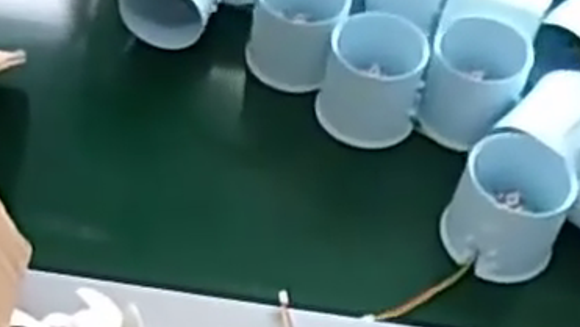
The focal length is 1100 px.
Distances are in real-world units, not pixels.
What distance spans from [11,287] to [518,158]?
259 mm

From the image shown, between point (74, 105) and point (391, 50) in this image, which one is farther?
point (74, 105)

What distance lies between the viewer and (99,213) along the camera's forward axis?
940mm

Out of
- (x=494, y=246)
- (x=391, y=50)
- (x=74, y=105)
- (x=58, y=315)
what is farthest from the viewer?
(x=74, y=105)

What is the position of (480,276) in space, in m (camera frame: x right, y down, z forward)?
(0.094, 0.056, 0.557)

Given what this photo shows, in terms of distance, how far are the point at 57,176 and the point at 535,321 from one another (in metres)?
0.471

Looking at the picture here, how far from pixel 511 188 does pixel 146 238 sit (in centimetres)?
46.0

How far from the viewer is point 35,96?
0.925 meters

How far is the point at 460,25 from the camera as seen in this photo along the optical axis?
24.46 inches

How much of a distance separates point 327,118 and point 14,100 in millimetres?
177

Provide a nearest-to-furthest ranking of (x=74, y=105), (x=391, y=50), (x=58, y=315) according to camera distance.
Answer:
(x=58, y=315)
(x=391, y=50)
(x=74, y=105)

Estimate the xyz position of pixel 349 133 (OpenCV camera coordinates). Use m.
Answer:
(0.033, -0.017, 0.618)

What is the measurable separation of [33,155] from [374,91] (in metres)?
0.406

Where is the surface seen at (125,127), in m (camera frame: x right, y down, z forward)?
(-0.138, -0.030, 0.920)

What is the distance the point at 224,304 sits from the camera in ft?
1.693

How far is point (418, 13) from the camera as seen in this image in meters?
0.636

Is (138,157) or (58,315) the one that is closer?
(58,315)

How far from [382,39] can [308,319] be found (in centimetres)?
16.2

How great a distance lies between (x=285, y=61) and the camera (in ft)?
2.083

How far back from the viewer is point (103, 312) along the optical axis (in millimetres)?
498

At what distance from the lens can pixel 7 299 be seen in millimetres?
433

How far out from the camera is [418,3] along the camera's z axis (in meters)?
0.637

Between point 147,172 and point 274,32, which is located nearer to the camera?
point 274,32
